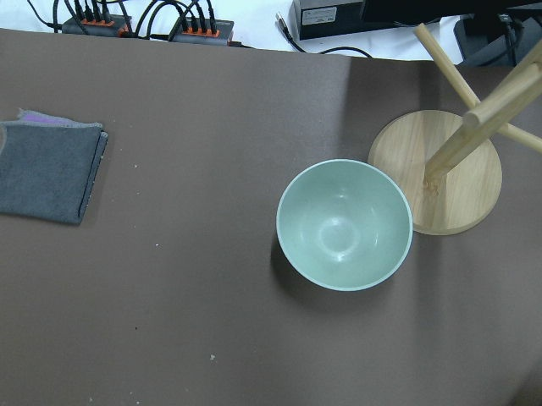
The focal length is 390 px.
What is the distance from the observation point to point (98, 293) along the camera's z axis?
437 millimetres

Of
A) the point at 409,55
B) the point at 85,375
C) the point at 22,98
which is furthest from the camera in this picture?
the point at 409,55

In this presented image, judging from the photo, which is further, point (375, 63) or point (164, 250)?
point (375, 63)

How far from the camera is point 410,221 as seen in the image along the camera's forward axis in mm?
386

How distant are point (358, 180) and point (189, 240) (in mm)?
201

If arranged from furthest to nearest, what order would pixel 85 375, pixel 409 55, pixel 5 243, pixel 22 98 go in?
pixel 409 55
pixel 22 98
pixel 5 243
pixel 85 375

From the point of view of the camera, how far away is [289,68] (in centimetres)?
50.4

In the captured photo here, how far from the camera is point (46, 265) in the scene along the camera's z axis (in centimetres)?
44.8

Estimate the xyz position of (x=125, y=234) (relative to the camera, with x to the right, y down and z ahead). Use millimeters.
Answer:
(-169, 38, 454)

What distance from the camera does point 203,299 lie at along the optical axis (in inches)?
16.93

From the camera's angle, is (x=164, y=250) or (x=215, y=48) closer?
(x=164, y=250)

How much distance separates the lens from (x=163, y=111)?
495 mm

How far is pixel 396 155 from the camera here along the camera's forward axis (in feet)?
1.490

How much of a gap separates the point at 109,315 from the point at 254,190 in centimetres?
21.2

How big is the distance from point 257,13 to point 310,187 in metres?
0.380

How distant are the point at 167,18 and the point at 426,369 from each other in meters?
0.619

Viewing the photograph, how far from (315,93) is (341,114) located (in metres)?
0.044

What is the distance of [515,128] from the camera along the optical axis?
0.315 metres

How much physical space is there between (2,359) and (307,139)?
42.0 centimetres

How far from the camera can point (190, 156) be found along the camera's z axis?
1.565ft

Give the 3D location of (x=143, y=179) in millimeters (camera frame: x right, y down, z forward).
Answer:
(-154, -26, 471)

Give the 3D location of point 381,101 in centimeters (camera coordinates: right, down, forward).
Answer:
(13.5, -12.4, 48.5)

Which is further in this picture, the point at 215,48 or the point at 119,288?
the point at 215,48
